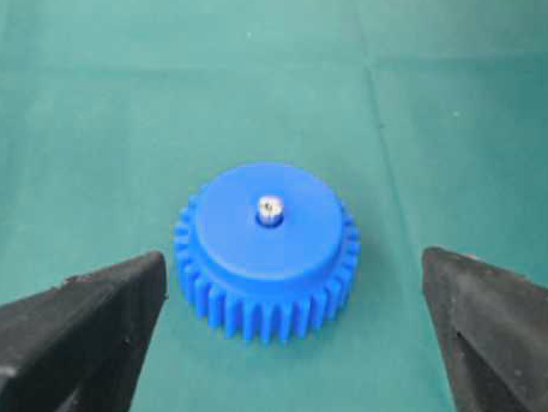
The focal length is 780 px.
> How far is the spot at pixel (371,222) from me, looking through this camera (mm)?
419
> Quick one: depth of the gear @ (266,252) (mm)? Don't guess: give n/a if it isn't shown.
355
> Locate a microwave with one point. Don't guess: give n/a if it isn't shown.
n/a
